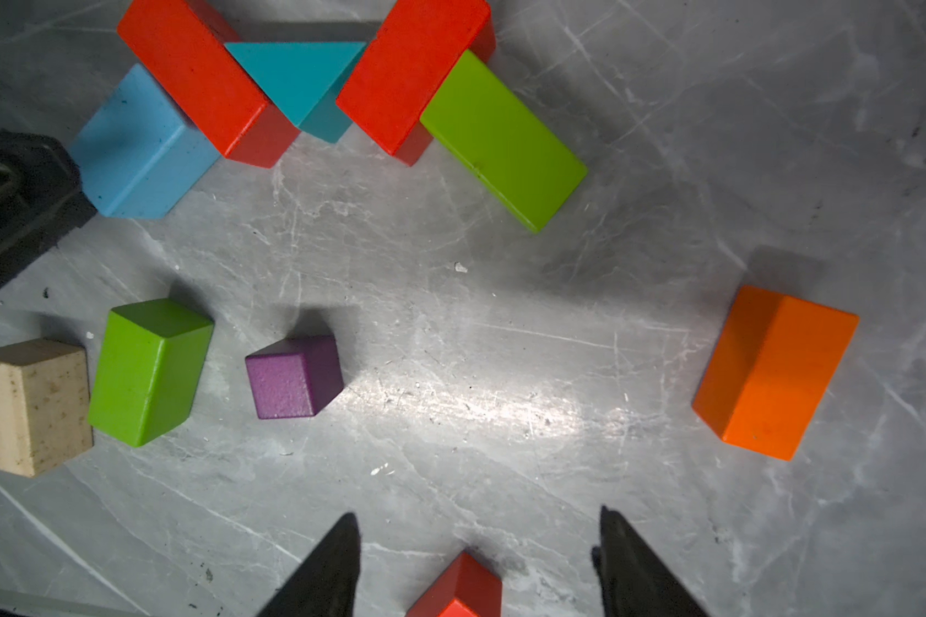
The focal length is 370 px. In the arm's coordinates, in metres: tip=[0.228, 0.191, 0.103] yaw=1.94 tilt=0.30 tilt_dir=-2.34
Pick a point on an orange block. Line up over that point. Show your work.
Orange block: pixel (785, 338)
Going straight down, the gripper lands at: (489, 391)
Gap right in the image ≈ 0.115 m
Gap up in the image ≈ 0.036 m
Image right, in the arm's axes = (cos(yaw), sin(yaw)) = (cos(1.94), sin(1.94)) = (-0.361, 0.933)
Image up, in the arm's axes = (-sin(yaw), cos(yaw)) = (-0.933, -0.361)
Move = gap right * image right + gap up * image up = 0.115 * (-0.361, 0.933) + 0.036 * (-0.933, -0.361) = (-0.075, 0.094) m
New position = tip + move = (0.228, 0.191) + (-0.075, 0.094) = (0.153, 0.285) m
Length of the move = sqrt((-0.075)^2 + 0.094^2) = 0.120 m
Lined up before moving (within 0.02 m)? 0.120 >= 0.02, so no
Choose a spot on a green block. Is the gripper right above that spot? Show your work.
Green block: pixel (157, 336)
Going straight down, the gripper lands at: (489, 391)
Gap right in the image ≈ -0.153 m
Gap up in the image ≈ 0.029 m
Image right, in the arm's axes = (cos(yaw), sin(yaw)) = (cos(1.94), sin(1.94)) = (-0.361, 0.933)
Image up, in the arm's axes = (-sin(yaw), cos(yaw)) = (-0.933, -0.361)
Move = gap right * image right + gap up * image up = -0.153 * (-0.361, 0.933) + 0.029 * (-0.933, -0.361) = (0.028, -0.153) m
New position = tip + move = (0.228, 0.191) + (0.028, -0.153) = (0.256, 0.038) m
Length of the move = sqrt(0.028^2 + (-0.153)^2) = 0.156 m
Lined up (within 0.02 m)? 0.156 >= 0.02, so no
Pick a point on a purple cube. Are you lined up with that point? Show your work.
Purple cube: pixel (293, 370)
Going straight down, the gripper lands at: (489, 391)
Gap right in the image ≈ -0.087 m
Gap up in the image ≈ 0.016 m
Image right, in the arm's axes = (cos(yaw), sin(yaw)) = (cos(1.94), sin(1.94)) = (-0.361, 0.933)
Image up, in the arm's axes = (-sin(yaw), cos(yaw)) = (-0.933, -0.361)
Move = gap right * image right + gap up * image up = -0.087 * (-0.361, 0.933) + 0.016 * (-0.933, -0.361) = (0.016, -0.087) m
New position = tip + move = (0.228, 0.191) + (0.016, -0.087) = (0.244, 0.104) m
Length of the move = sqrt(0.016^2 + (-0.087)^2) = 0.088 m
Lined up (within 0.02 m)? 0.088 >= 0.02, so no
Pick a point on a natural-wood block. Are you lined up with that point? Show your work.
Natural-wood block: pixel (29, 377)
Going straight down, the gripper lands at: (489, 391)
Gap right in the image ≈ -0.234 m
Gap up in the image ≈ 0.006 m
Image right, in the arm's axes = (cos(yaw), sin(yaw)) = (cos(1.94), sin(1.94)) = (-0.361, 0.933)
Image up, in the arm's axes = (-sin(yaw), cos(yaw)) = (-0.933, -0.361)
Move = gap right * image right + gap up * image up = -0.234 * (-0.361, 0.933) + 0.006 * (-0.933, -0.361) = (0.079, -0.220) m
New position = tip + move = (0.228, 0.191) + (0.079, -0.220) = (0.307, -0.029) m
Length of the move = sqrt(0.079^2 + (-0.220)^2) = 0.234 m
Lined up (within 0.02 m)? 0.234 >= 0.02, so no
